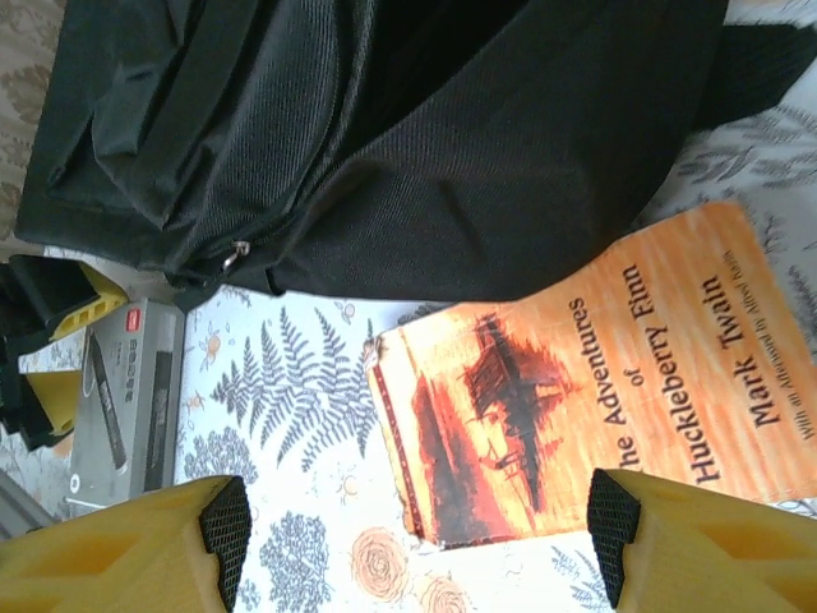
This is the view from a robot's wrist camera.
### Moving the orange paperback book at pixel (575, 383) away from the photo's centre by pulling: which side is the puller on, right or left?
Right.

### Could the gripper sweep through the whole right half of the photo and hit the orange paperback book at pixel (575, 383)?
Yes.

